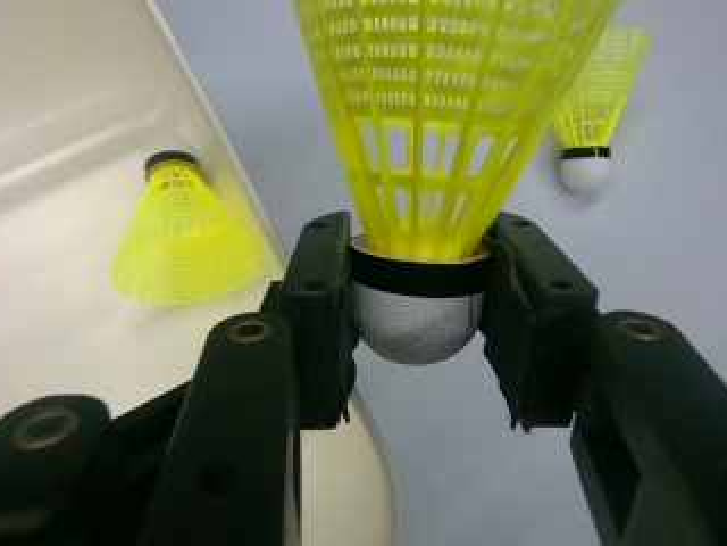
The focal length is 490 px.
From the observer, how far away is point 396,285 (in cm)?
9.4

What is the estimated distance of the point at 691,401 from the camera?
0.060 metres

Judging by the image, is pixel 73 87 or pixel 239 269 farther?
pixel 73 87

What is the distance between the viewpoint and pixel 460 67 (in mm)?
75

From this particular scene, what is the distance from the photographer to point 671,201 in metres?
0.285

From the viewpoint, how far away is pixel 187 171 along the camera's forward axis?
241mm

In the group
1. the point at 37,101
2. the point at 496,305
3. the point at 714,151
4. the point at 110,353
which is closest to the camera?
the point at 496,305

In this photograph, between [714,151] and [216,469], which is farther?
[714,151]

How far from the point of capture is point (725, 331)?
0.893ft

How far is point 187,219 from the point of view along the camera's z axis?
228 millimetres

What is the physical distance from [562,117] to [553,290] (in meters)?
0.219

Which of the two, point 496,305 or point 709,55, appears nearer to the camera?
point 496,305

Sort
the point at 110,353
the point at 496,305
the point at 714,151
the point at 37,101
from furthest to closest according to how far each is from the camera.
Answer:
the point at 714,151, the point at 37,101, the point at 110,353, the point at 496,305

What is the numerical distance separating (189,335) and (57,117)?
0.453 feet

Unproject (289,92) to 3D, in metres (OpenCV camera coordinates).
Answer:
(-0.042, -0.103, 0.281)

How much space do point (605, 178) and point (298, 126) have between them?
0.595ft

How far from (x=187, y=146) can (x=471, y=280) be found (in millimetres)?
220

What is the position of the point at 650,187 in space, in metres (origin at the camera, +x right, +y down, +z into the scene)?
(0.171, -0.051, 0.286)

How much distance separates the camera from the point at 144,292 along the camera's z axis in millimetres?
238

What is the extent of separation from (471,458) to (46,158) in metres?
0.271

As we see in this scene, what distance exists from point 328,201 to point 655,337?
0.214 meters

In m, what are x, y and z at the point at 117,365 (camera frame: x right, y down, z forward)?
(-0.121, 0.045, 0.245)

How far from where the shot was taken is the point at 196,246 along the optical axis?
0.236m
